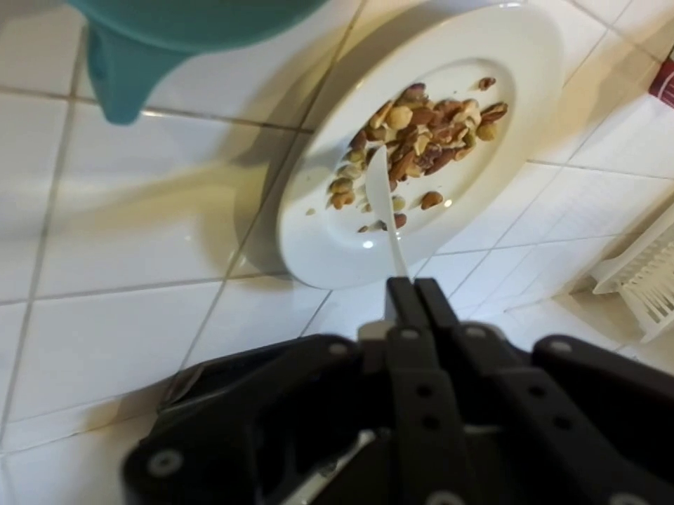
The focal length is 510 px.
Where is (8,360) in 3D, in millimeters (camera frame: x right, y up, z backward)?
(-177, -58, -272)

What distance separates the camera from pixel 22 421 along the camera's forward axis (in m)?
0.319

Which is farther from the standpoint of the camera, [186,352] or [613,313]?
[613,313]

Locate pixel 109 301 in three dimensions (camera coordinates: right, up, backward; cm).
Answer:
(-12.7, -2.7, -28.4)

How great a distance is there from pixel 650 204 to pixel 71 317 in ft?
2.781

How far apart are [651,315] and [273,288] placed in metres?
0.846

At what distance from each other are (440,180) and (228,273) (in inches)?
6.36

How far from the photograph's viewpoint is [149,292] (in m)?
0.299

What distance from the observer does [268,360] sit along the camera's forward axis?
1.413 feet

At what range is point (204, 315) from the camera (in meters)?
0.349

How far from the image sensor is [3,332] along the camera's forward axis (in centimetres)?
25.7

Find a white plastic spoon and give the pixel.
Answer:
(382, 189)

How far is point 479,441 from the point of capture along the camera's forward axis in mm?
93

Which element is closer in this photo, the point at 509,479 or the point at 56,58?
the point at 509,479

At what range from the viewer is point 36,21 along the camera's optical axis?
167mm

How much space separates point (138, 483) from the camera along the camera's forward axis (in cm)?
7.8

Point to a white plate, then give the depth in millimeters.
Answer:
(305, 239), 310 millimeters

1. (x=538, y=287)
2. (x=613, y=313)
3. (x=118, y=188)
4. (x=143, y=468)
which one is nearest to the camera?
(x=143, y=468)

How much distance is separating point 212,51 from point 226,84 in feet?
0.296
